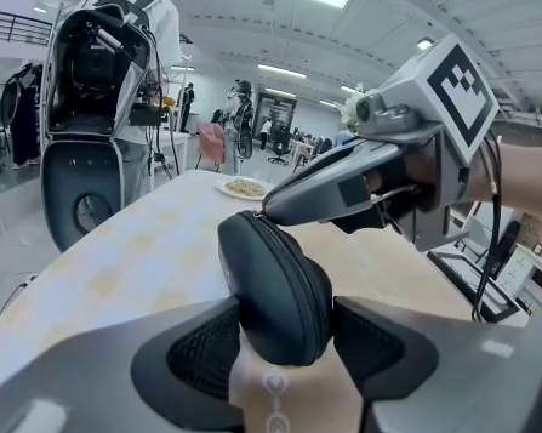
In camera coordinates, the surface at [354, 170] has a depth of 4 in.
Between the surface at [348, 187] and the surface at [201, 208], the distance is 11 in.
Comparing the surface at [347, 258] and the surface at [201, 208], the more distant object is the surface at [201, 208].
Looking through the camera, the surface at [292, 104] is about 170 in away.
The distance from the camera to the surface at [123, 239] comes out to 8 in.
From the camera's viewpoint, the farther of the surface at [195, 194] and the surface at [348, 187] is the surface at [195, 194].
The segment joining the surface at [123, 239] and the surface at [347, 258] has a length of 12 in.
